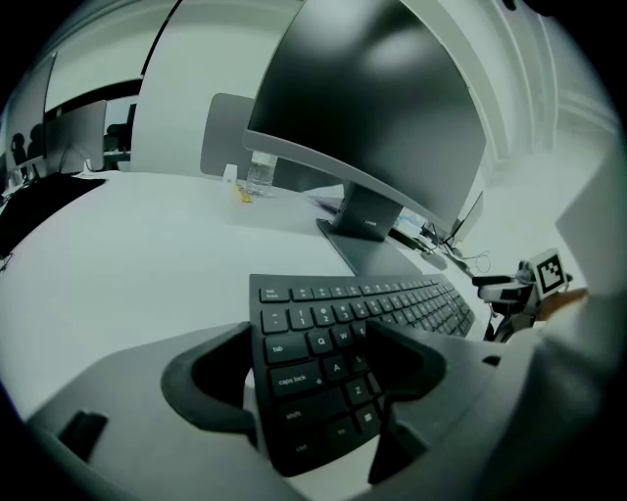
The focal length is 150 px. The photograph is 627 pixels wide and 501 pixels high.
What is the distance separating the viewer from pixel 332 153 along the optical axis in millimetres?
139

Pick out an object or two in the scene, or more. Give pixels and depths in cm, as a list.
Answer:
- keyboard (334,362): 8.5 cm

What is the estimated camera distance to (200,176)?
0.380 meters

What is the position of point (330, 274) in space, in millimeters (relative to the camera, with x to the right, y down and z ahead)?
(23, 33, 195)

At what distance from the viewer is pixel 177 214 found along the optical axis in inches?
7.38

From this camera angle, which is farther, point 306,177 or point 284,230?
point 306,177

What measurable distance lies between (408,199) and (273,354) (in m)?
0.265

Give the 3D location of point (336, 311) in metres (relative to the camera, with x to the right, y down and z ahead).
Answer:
(0.018, 0.049, 0.111)

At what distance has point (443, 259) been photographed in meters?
0.416

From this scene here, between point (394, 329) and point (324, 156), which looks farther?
point (324, 156)

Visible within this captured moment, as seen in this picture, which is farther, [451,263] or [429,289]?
[451,263]

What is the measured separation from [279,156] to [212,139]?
384 millimetres

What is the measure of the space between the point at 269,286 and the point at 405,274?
0.821 feet

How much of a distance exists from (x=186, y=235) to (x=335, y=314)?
0.205m

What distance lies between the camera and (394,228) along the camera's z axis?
0.491 m

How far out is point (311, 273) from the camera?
18.4cm

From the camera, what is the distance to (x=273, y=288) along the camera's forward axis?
11.2cm

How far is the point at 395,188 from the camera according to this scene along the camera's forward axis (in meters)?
0.193
